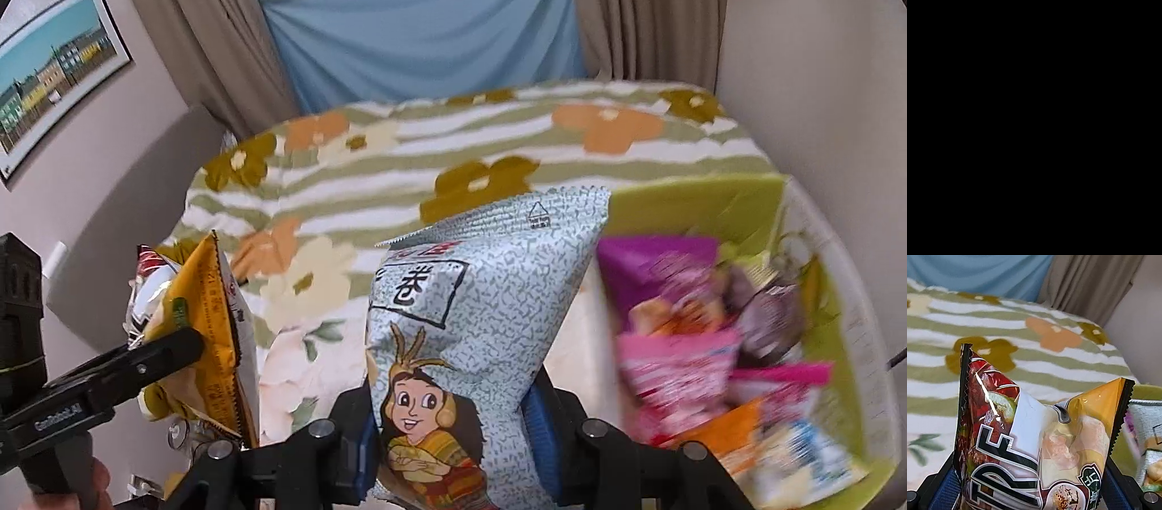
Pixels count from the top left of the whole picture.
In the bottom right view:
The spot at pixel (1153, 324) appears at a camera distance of 118.7 cm.
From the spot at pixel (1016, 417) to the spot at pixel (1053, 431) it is 2.2 cm.
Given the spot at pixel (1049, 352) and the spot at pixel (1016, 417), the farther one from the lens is the spot at pixel (1049, 352).
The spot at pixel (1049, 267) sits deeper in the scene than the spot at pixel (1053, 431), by 121.6 cm.
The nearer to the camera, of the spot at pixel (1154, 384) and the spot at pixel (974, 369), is the spot at pixel (974, 369).
